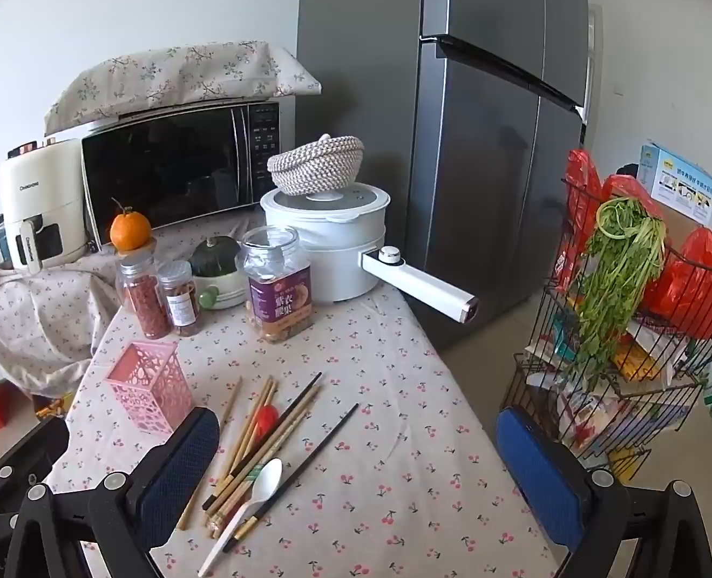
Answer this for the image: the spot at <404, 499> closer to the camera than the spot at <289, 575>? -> No.
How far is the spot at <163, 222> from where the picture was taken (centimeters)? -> 63.4 centimeters.
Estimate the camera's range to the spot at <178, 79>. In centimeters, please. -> 49.1 centimeters.
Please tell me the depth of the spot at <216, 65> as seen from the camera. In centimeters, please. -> 52.2 centimeters.
